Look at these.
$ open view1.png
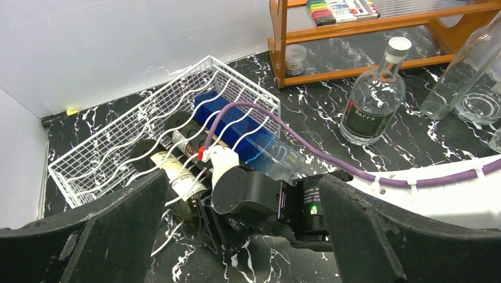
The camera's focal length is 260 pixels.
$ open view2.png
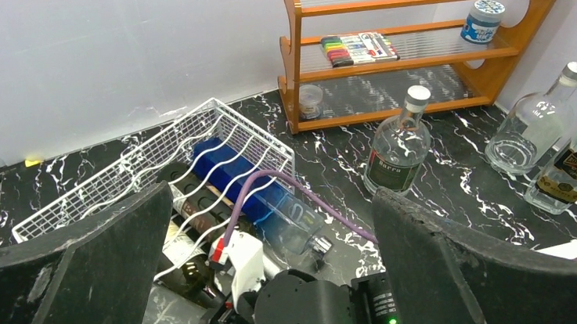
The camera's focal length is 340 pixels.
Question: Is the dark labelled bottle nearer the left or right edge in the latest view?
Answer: left

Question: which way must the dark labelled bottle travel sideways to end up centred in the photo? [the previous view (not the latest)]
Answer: left

